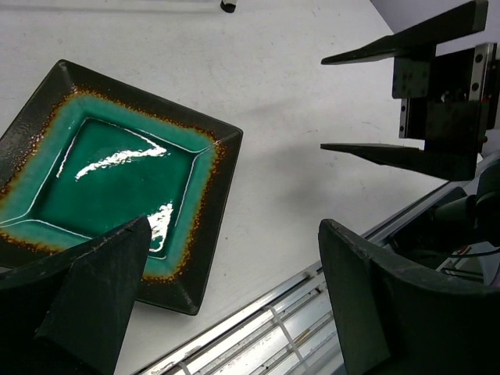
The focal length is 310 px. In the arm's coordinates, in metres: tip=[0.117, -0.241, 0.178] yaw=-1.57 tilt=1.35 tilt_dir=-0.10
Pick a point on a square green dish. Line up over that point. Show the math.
Square green dish: pixel (99, 154)
Spot straight below the gripper: (173, 275)
Offset right in the picture ≈ -0.083 m
Offset up in the picture ≈ 0.112 m
Picture right, in the arm's axes = (cos(yaw), sin(yaw)) = (cos(-1.57), sin(-1.57)) = (0.001, -1.000)
Picture up, in the arm's axes = (-sin(yaw), cos(yaw)) = (1.000, 0.001)
Move = offset right × picture right + offset up × picture up = -0.083 × (0.001, -1.000) + 0.112 × (1.000, 0.001) = (0.112, 0.083) m
Target = tip + move = (0.117, -0.241) + (0.112, 0.083) = (0.229, -0.158) m
Length of the move = √(0.112² + 0.083²) = 0.139 m
Lined up before the move (within 0.02 m)? 0.139 ≥ 0.02, so no
